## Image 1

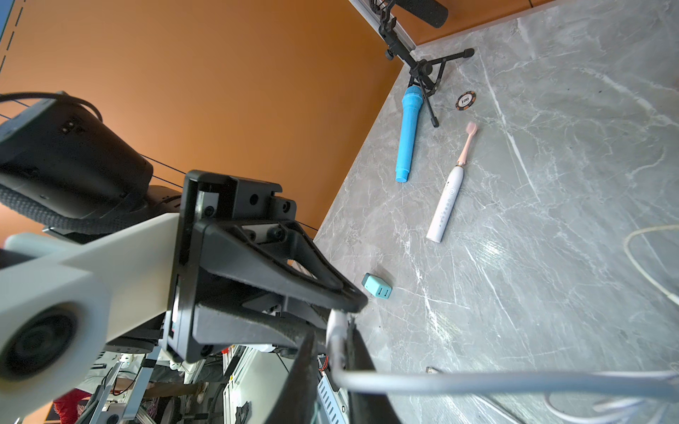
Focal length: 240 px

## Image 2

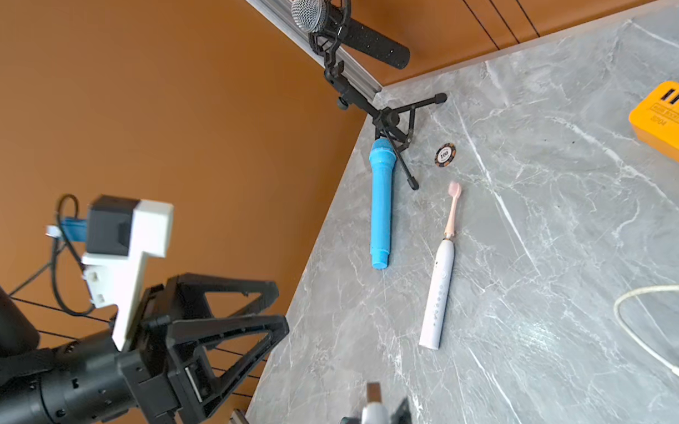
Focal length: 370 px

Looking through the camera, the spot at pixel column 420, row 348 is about 0.480 m away.
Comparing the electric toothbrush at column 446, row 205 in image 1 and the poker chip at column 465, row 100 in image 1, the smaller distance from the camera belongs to the electric toothbrush.
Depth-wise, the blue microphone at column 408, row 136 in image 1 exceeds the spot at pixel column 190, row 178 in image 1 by 0.431 m.
